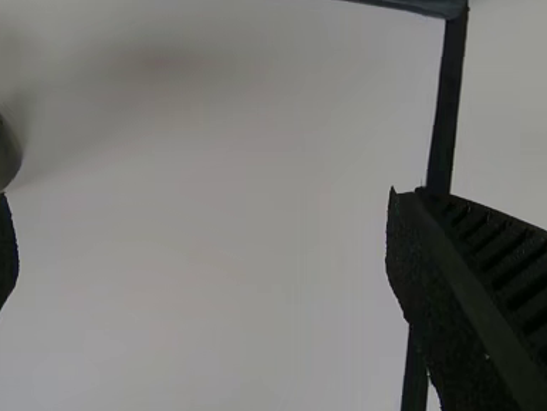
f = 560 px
**Question:** depth of the point at x=115, y=206
**Answer:** 15.9 inches

**Question:** Judge whether the point at x=4, y=258 lies more than 10 inches away from the camera. Return a boolean.
**Answer:** false

**Question:** Measure how far the point at x=284, y=396 and the point at x=2, y=84 are from each other.
**Answer:** 12.3 inches

**Question:** Which would the camera see as farther away: the point at x=246, y=391 or the point at x=456, y=367?
**Answer:** the point at x=246, y=391

